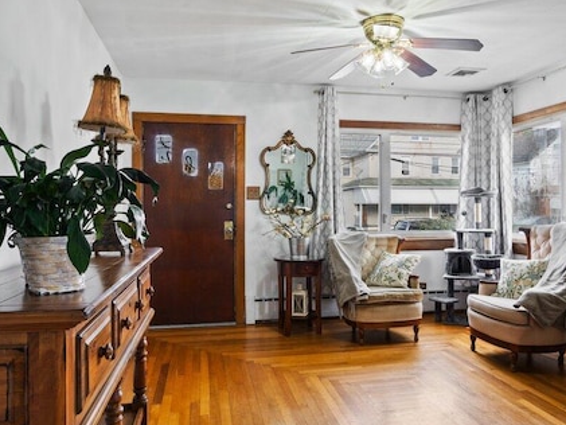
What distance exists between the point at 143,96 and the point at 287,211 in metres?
1.90

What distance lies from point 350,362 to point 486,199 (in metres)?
2.61

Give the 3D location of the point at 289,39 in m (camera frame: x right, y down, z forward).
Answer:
(0.06, -1.36, 3.59)

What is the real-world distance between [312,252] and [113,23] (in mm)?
2812

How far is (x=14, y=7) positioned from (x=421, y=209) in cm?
449

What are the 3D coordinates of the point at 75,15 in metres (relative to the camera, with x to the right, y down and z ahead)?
(-1.29, -1.23, 2.90)

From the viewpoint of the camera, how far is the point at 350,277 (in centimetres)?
416

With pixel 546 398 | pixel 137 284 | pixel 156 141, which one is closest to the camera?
pixel 137 284

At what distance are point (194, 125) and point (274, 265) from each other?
1.69 meters

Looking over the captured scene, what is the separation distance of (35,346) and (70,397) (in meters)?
0.14

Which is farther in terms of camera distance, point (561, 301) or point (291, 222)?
point (291, 222)

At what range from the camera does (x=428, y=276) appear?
522cm

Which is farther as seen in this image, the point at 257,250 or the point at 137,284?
the point at 257,250

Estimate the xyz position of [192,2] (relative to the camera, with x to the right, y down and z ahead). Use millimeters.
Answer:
(-580, -1359, 2959)

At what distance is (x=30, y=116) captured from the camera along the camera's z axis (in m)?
2.10

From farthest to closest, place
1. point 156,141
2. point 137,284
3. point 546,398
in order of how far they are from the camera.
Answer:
point 156,141
point 546,398
point 137,284

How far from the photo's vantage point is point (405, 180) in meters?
5.34

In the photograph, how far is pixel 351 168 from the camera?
5.29m

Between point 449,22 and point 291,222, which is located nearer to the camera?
point 449,22

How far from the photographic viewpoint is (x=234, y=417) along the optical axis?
2.68 meters

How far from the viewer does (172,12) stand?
10.3ft

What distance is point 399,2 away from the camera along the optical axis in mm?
2872

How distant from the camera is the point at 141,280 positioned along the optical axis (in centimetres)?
209
